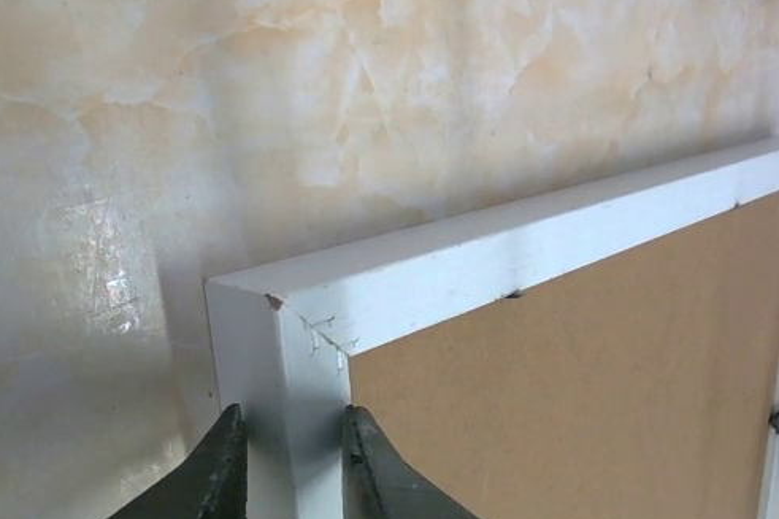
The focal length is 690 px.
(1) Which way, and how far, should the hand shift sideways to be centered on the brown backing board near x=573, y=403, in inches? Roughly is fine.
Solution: right: 4
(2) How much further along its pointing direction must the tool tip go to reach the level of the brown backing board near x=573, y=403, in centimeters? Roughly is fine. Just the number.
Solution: 5
